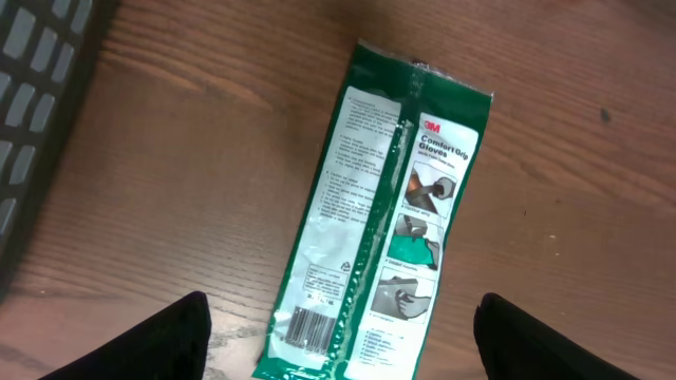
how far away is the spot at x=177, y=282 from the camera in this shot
Estimated at 283 millimetres.
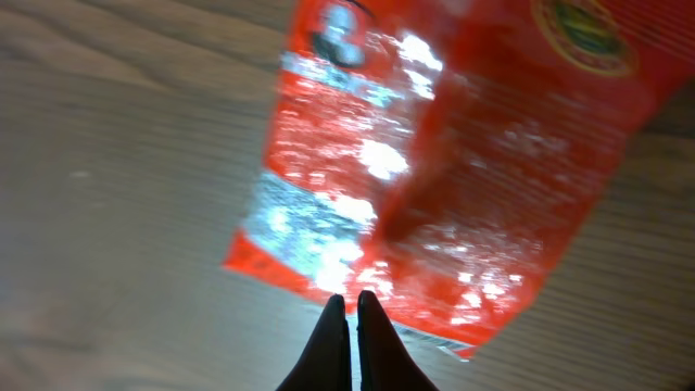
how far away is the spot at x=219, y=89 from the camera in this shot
Estimated at 144 millimetres.
